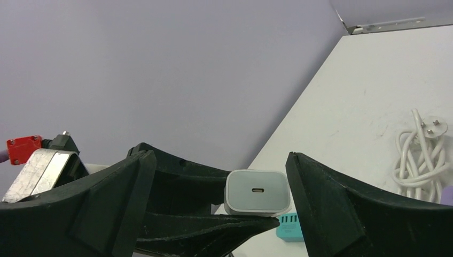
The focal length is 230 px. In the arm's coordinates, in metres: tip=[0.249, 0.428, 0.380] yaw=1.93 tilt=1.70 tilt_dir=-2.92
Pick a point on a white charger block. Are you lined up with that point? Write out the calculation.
White charger block: pixel (257, 188)
Going straight down, the gripper lands: below the picture
Gap right in the picture ≈ 0.003 m
Gap up in the picture ≈ -0.011 m (measured in the arm's xy plane; from this camera angle, the point appears above the landing spot)
Picture right, in the arm's axes = (cos(yaw), sin(yaw)) = (cos(1.93), sin(1.93)) = (-0.352, 0.936)
Picture up, in the arm's axes = (-sin(yaw), cos(yaw)) = (-0.936, -0.352)
Move = gap right × picture right + gap up × picture up = 0.003 × (-0.352, 0.936) + (-0.011) × (-0.936, -0.352) = (0.009, 0.007) m
Goal = tip + move = (0.249, 0.428) + (0.009, 0.007) = (0.258, 0.435) m
Length of the move = √(0.009² + 0.007²) = 0.011 m
Lined up (within 0.02 m)? 0.011 < 0.02, so yes
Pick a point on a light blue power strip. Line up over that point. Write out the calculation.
Light blue power strip: pixel (288, 229)
Going straight down, the gripper lands: below the picture
Gap right in the picture ≈ -0.150 m
Gap up in the picture ≈ 0.128 m
Picture right, in the arm's axes = (cos(yaw), sin(yaw)) = (cos(1.93), sin(1.93)) = (-0.352, 0.936)
Picture up, in the arm's axes = (-sin(yaw), cos(yaw)) = (-0.936, -0.352)
Move = gap right × picture right + gap up × picture up = -0.150 × (-0.352, 0.936) + 0.128 × (-0.936, -0.352) = (-0.067, -0.185) m
Goal = tip + move = (0.249, 0.428) + (-0.067, -0.185) = (0.182, 0.243) m
Length of the move = √((-0.067)² + (-0.185)²) = 0.197 m
Lined up to begin with (within 0.02 m)? 0.197 ≥ 0.02, so no
